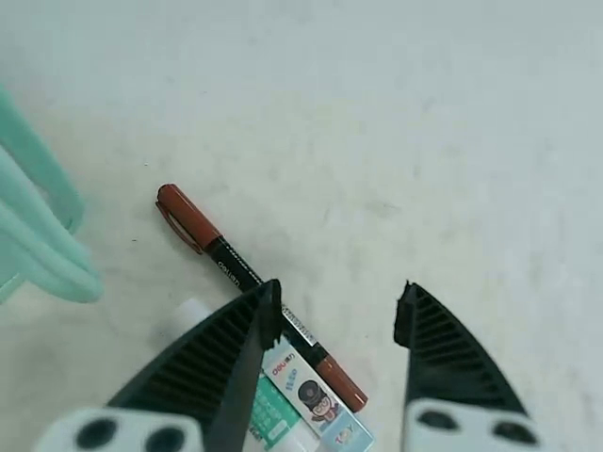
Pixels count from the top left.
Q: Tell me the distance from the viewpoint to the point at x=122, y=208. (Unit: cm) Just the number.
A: 22.9
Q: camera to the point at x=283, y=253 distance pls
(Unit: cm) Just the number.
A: 22.1
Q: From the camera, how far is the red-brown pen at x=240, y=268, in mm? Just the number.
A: 207
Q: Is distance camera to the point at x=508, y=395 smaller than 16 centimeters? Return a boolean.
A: true
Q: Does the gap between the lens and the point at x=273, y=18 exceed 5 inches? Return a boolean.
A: true
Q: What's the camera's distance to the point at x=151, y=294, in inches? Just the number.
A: 8.3
